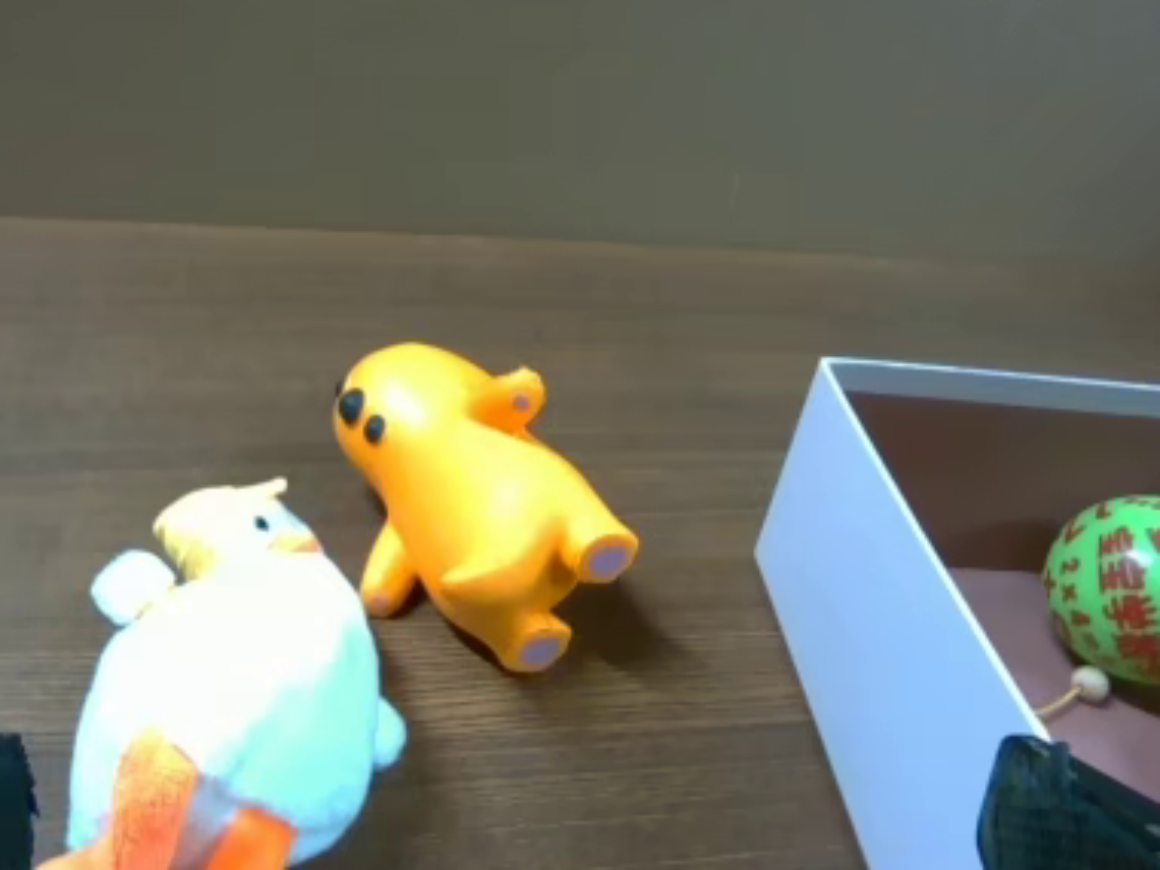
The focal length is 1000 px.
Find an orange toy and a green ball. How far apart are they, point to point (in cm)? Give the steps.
Orange toy: pixel (499, 532), depth ≈ 30.6 cm
Green ball: pixel (1152, 581), depth ≈ 32.3 cm
Offset across the image ≈ 21.5 cm
Depth offset = 32.3 − 30.6 = 1.7 cm
Straight-line distance = √(offset across the image² + depth offset²) = √(21.5² + 1.7²) = 21.6 cm
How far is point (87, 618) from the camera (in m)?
0.328
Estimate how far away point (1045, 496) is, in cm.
37.8
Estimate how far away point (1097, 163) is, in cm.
66.4
